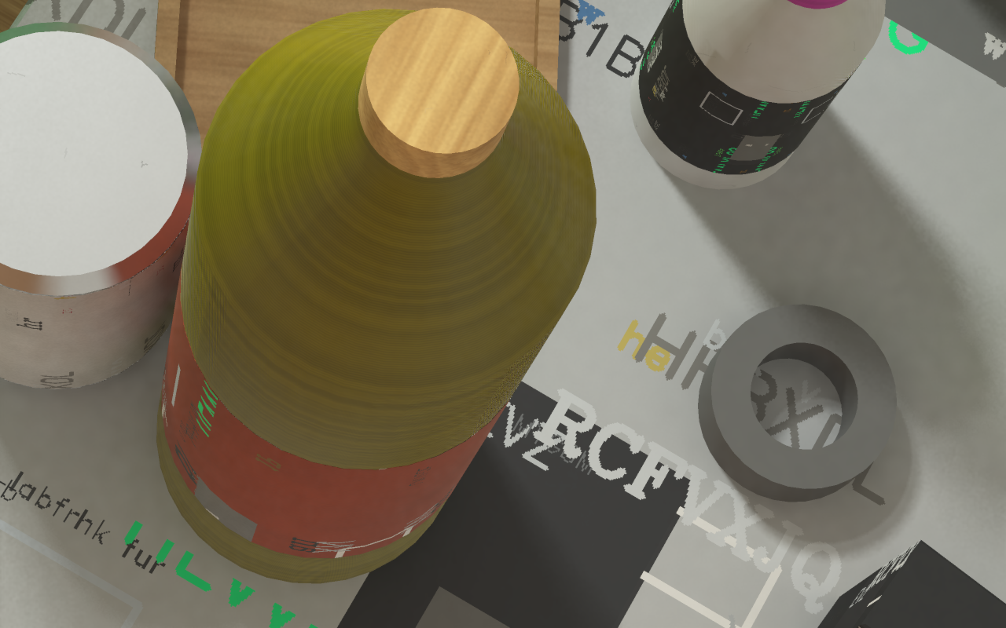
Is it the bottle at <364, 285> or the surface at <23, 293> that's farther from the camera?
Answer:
The surface at <23, 293>, I'd say.
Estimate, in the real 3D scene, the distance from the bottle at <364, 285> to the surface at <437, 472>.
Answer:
Just about 13.5 centimeters.
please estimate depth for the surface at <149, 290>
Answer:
It's roughly 83.1 centimeters from the lens.
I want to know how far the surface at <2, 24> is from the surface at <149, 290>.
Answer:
They're about 82.0 centimeters apart.
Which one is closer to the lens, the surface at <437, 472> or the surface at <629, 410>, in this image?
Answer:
Pretty sure it's the surface at <437, 472>.
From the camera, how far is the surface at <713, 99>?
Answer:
Depth: 88.1 centimeters.
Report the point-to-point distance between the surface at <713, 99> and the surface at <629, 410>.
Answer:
Around 10.1 centimeters.
